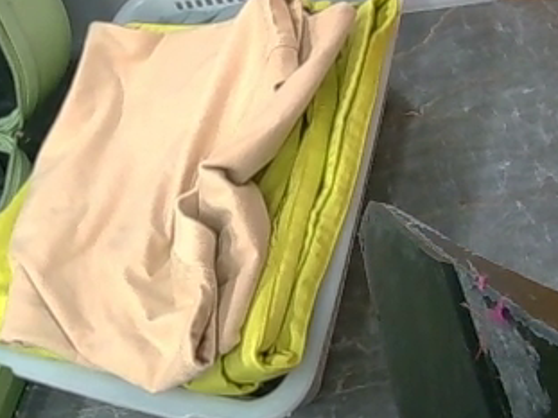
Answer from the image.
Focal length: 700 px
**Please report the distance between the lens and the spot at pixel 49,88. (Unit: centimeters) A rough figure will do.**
56 centimeters

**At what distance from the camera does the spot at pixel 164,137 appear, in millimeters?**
479 millimeters

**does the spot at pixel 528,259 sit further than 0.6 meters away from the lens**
no

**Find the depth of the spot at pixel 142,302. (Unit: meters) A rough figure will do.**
0.40 meters

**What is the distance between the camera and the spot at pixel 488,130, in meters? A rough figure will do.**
0.53 meters

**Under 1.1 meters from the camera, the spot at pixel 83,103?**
yes

